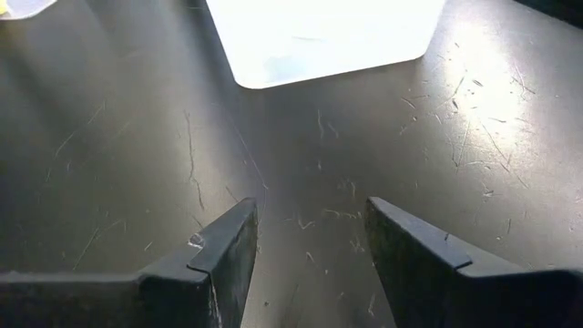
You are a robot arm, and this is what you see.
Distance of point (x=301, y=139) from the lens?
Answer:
I'd estimate 0.212m.
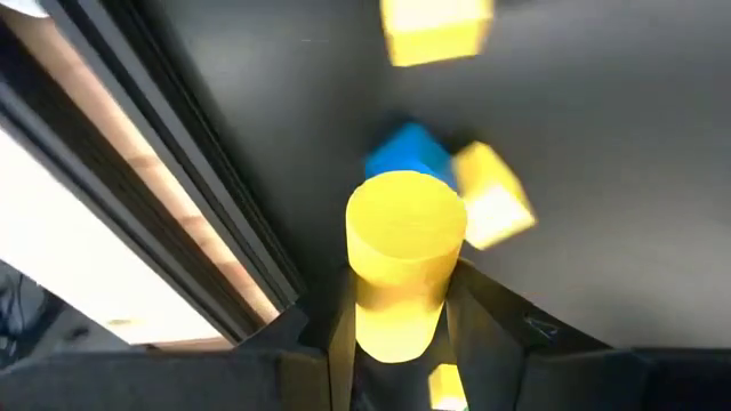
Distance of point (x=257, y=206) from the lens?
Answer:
I'd estimate 0.200m.
